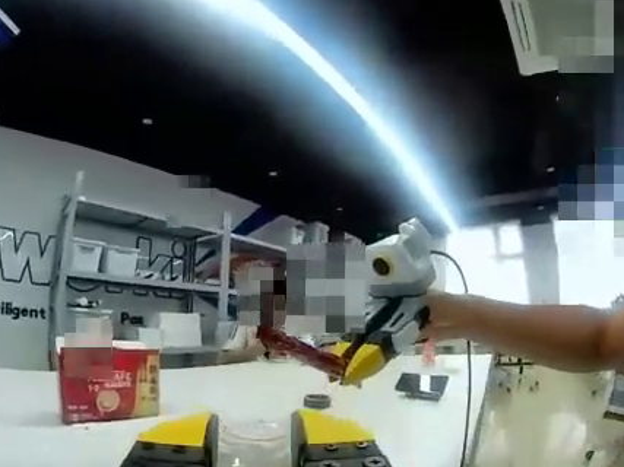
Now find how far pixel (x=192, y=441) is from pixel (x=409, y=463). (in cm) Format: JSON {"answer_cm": 50.3}
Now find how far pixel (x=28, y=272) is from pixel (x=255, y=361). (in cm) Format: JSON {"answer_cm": 209.6}
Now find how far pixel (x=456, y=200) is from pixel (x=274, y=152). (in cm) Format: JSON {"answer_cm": 301.0}
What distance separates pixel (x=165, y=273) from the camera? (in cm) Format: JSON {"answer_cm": 293.4}
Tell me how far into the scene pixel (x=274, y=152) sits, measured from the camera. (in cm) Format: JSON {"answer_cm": 321.8}
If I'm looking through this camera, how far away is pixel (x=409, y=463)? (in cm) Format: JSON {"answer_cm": 39.7}
